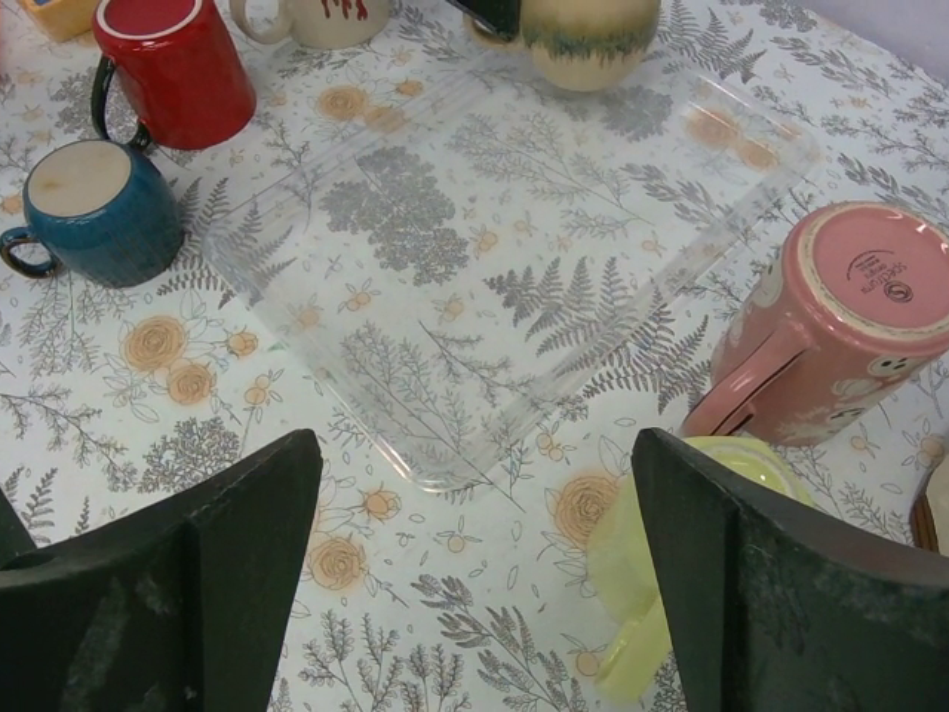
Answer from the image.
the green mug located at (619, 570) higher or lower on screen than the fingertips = lower
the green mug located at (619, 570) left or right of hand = right
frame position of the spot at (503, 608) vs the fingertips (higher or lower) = lower
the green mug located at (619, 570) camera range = 28.4 centimetres
